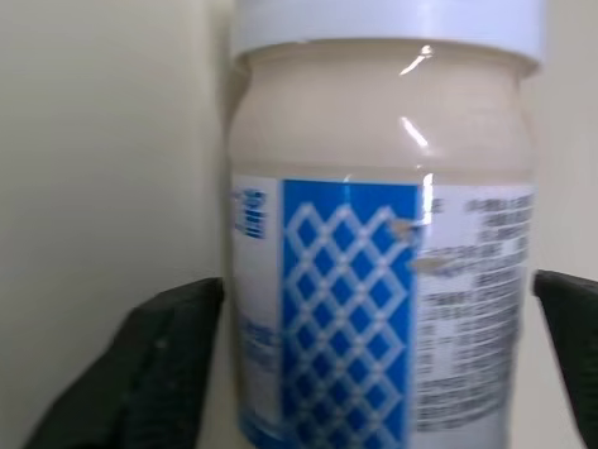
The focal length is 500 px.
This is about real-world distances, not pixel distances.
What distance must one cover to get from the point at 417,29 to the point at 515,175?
0.028 metres

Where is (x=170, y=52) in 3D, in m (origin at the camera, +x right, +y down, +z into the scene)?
(-0.024, -0.032, 0.096)

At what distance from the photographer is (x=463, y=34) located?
2.84 inches

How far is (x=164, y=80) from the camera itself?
0.096 meters

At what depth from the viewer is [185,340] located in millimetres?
73

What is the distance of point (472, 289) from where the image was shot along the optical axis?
76 mm

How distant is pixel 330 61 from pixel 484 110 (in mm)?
25

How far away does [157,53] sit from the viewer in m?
0.095

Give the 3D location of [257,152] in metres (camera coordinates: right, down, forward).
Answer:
(-0.007, -0.011, 0.080)

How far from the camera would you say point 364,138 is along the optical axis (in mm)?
72

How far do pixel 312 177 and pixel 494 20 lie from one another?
0.118ft

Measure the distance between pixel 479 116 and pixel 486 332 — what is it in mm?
34

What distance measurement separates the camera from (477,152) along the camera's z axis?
0.242ft

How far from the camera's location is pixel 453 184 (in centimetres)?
7.2

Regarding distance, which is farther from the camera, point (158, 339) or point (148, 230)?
point (148, 230)

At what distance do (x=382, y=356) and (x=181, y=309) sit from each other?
0.031 metres

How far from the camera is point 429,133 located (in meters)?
0.072

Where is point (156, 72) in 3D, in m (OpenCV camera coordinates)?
(-0.026, -0.028, 0.095)

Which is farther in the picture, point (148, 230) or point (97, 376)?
point (148, 230)
